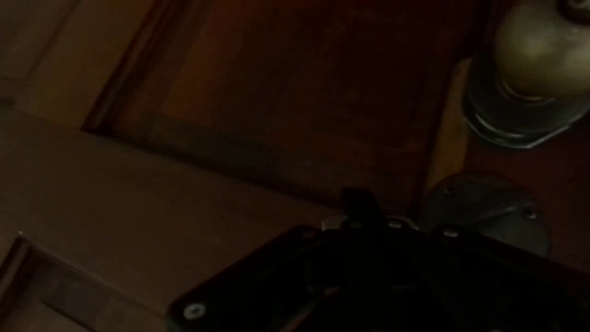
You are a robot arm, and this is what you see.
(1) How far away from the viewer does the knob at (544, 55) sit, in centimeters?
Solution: 14.8 cm
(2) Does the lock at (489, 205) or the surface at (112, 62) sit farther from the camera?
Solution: The surface at (112, 62)
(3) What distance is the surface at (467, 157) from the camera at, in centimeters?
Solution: 20.3 cm
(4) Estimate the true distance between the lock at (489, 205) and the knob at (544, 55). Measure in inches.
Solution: 3.0 in
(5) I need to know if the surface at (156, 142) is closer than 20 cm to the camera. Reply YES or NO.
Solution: NO
